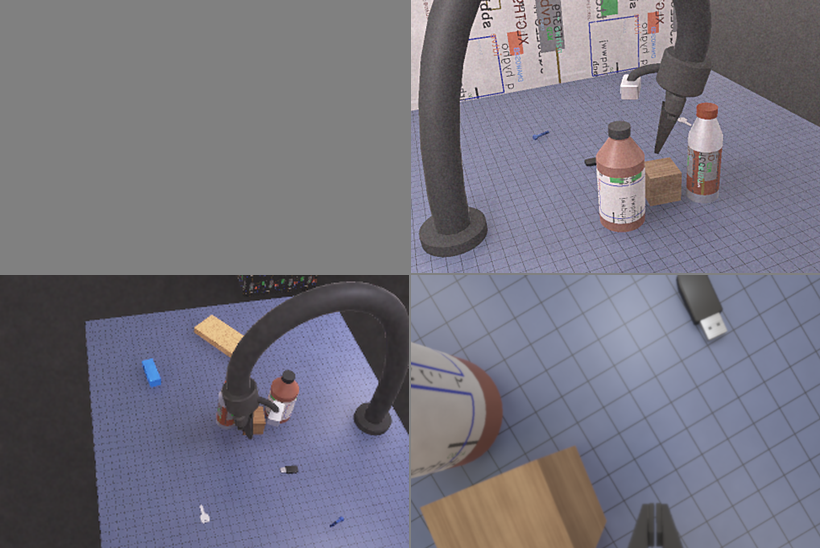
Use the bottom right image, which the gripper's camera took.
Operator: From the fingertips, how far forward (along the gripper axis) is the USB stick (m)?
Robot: approx. 0.062 m
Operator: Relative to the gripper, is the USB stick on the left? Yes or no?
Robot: no
